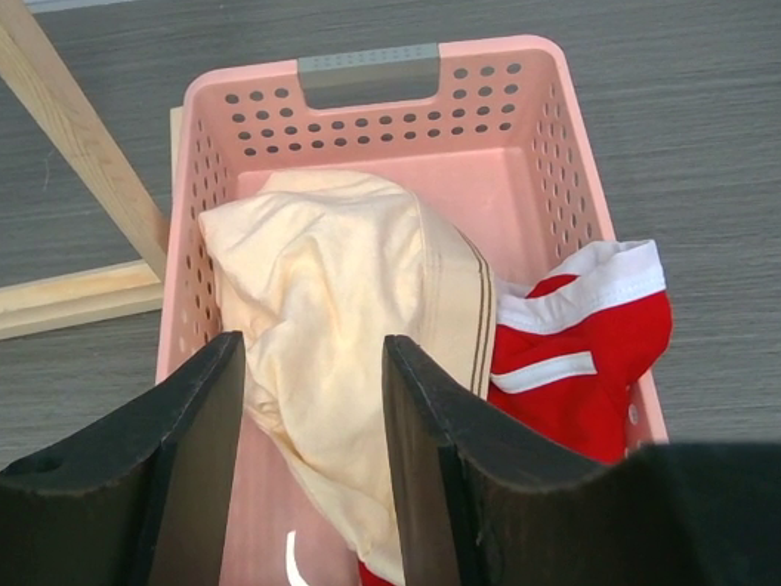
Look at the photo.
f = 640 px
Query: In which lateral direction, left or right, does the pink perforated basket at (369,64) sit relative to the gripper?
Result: Right.
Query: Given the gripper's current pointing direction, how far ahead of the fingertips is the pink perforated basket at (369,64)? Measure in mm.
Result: About 235 mm.
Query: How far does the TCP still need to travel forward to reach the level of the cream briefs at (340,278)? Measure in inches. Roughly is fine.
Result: About 4 in.
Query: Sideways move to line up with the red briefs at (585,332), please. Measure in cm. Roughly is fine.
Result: Right by 11 cm.
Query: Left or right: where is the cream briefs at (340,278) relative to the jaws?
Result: Right.
